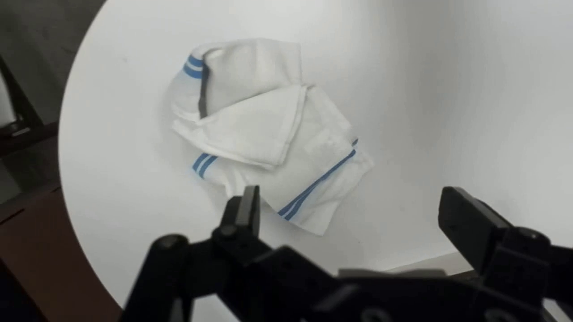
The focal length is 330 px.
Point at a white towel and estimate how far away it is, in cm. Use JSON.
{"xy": [273, 126], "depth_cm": 40.7}
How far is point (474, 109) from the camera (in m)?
0.479
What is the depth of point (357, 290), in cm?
8.1
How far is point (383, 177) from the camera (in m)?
0.524
